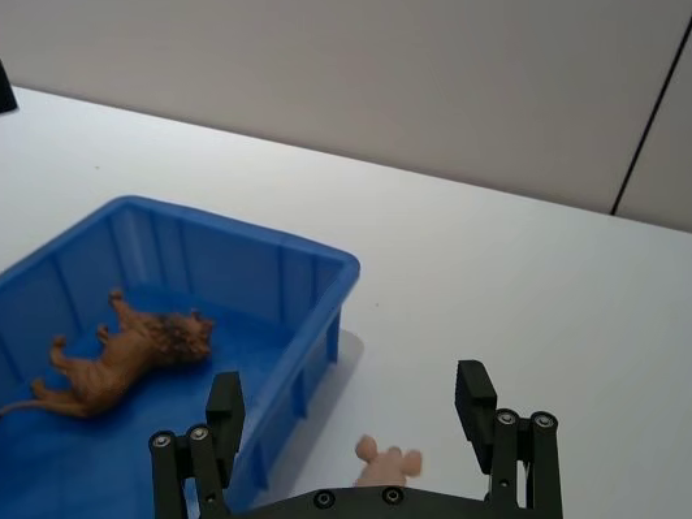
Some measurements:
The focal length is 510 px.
Depth reading at the blue box at (243, 229)? -> 32.2 cm
If I'm looking through this camera, how far away is the brown lion doll at (117, 359)? -> 28.7 cm
please estimate depth for the point at (35, 55) -> 63.9 cm
Which has the larger distance to the camera, the pale pink pig doll at (388, 463) or the point at (51, 254)? -> the point at (51, 254)
